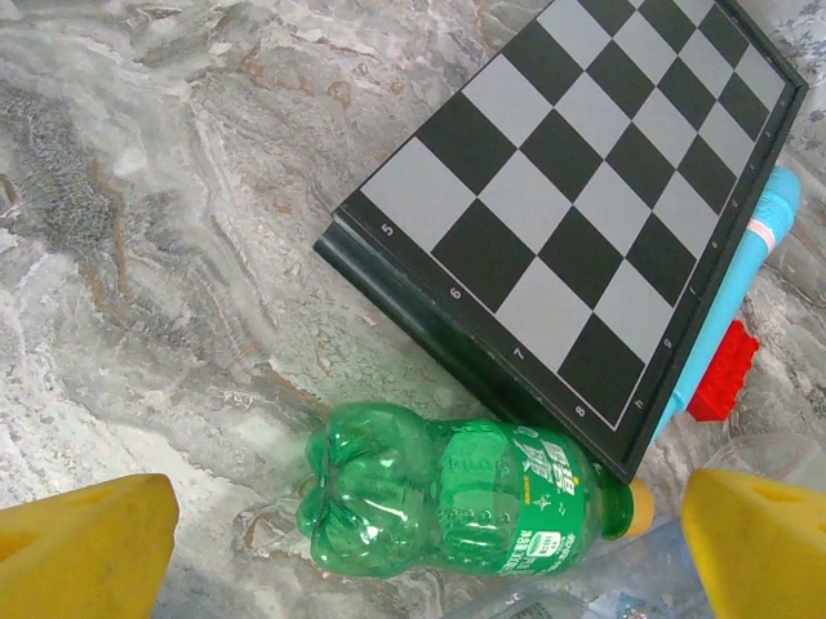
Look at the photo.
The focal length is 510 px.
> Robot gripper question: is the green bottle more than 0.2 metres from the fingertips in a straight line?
no
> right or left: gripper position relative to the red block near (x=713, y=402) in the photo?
left
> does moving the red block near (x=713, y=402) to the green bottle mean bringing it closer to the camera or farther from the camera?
closer
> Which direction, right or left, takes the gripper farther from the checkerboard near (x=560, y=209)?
left
